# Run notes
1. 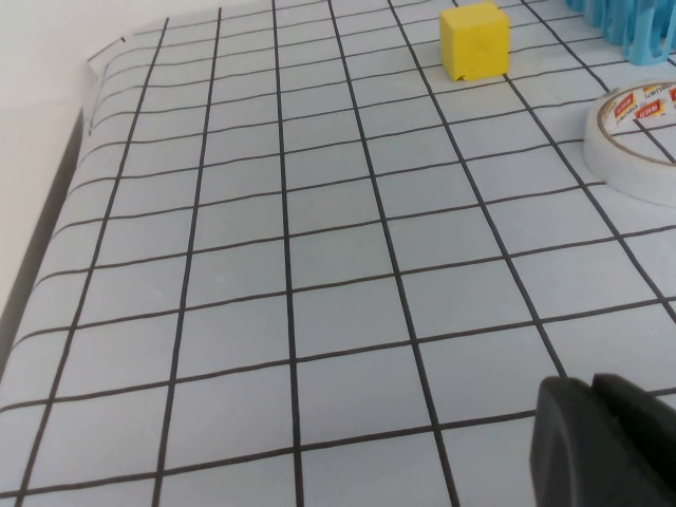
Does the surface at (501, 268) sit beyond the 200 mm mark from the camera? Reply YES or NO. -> YES.
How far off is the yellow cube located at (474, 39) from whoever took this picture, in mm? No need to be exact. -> 413
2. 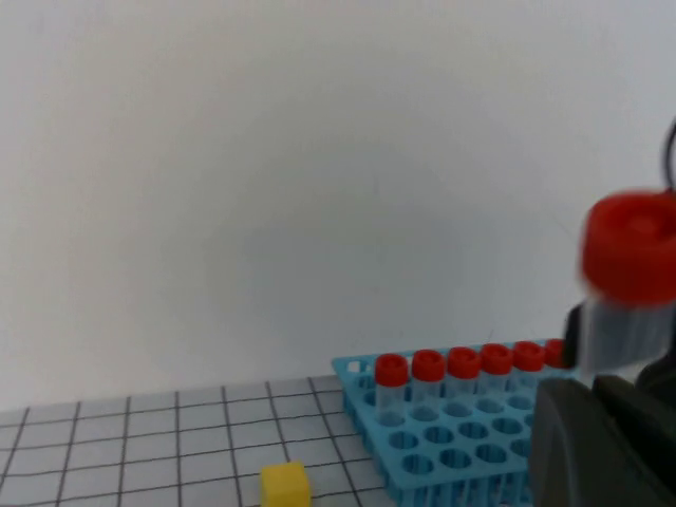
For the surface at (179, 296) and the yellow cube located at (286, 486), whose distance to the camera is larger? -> surface at (179, 296)
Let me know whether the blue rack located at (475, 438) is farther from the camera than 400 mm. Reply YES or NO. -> YES.
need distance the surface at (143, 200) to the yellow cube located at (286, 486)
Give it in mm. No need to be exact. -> 304
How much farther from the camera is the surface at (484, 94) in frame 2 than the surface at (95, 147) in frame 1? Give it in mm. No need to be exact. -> 243
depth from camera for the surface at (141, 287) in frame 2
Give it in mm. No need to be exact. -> 660
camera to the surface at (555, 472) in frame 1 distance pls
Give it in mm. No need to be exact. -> 101
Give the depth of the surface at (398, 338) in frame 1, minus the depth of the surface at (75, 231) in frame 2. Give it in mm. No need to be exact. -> -360
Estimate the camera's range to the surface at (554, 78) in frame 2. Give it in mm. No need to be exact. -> 687
